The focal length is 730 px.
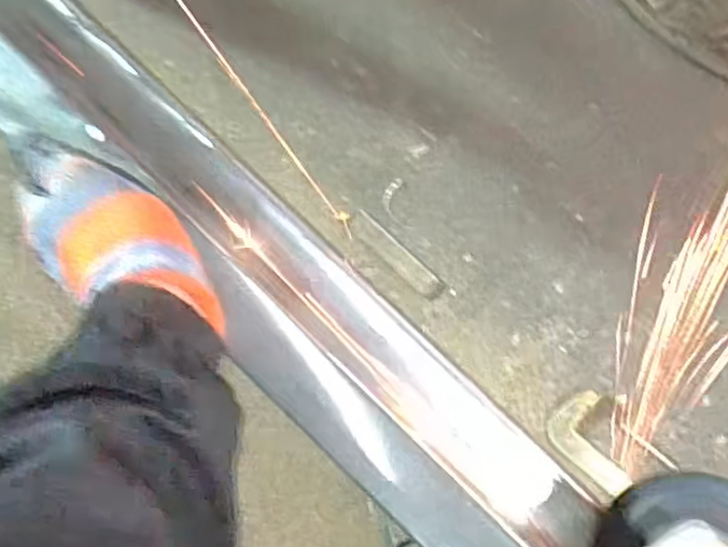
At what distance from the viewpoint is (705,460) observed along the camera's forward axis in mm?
1110

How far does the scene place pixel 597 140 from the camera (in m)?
1.183

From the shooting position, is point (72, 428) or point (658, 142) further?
point (658, 142)

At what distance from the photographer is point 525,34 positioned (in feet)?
3.934

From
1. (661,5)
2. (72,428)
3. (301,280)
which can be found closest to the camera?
(72,428)

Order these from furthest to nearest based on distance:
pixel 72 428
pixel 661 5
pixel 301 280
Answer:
pixel 661 5, pixel 301 280, pixel 72 428

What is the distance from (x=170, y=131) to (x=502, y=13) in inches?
35.61

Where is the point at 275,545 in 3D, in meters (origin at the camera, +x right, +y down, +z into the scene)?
(-0.148, 0.453, 1.214)

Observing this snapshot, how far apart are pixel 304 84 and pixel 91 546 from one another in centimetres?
107.4

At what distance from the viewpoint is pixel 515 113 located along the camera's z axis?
1.204m

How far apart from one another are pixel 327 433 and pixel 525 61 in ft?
3.180

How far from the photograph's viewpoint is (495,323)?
1178mm

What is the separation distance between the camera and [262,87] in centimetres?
122.7

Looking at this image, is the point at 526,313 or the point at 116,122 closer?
the point at 116,122

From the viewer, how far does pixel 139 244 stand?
335mm

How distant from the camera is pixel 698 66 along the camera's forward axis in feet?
3.767

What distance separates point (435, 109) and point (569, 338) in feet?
1.421

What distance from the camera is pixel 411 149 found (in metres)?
1.211

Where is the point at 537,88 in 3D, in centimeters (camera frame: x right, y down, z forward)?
(28.7, -30.4, 120.1)

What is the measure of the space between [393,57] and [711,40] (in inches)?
19.71

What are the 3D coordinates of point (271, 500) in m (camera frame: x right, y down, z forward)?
(-0.154, 0.378, 1.216)

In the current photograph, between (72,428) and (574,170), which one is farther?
(574,170)

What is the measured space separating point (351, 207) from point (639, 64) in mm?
516
